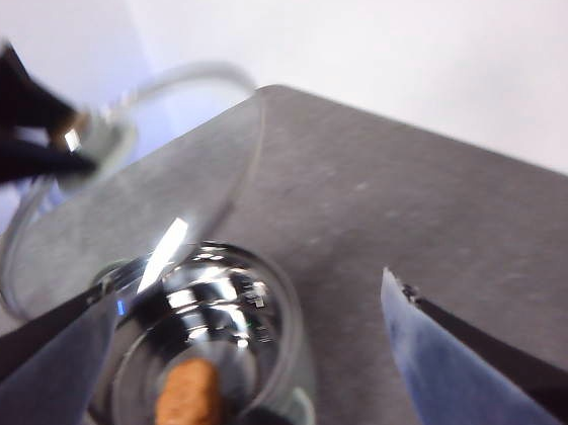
### Tell me the end-effector-frame translation to the potato. Tell me briefly.
Move the gripper 5.7 centimeters left, 24.6 centimeters down and 20.8 centimeters forward.

